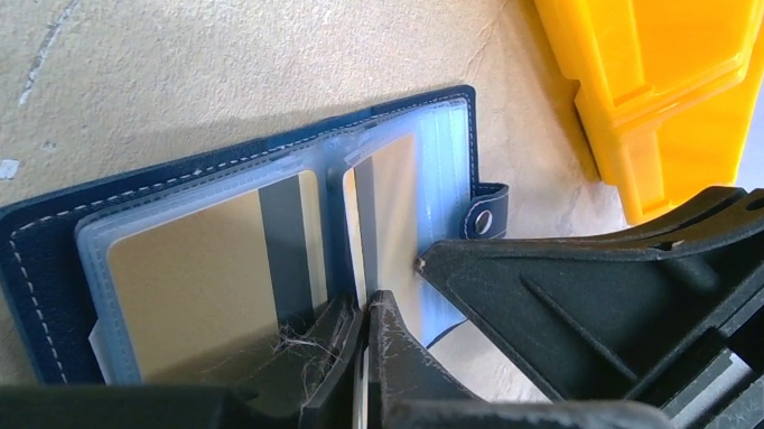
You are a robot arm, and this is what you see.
(1) I need to center on the card holder at pixel (43, 259). Shift left or right? Answer in JSON.
Solution: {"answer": "left"}
(2) does the gripper need to shift right to line up with the yellow plastic tray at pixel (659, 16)
Answer in JSON.
Solution: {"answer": true}
(3) What forward advance puts the fingertips level with the yellow plastic tray? I need it in centimeters. Answer in JSON.
Solution: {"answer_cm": 15.9}
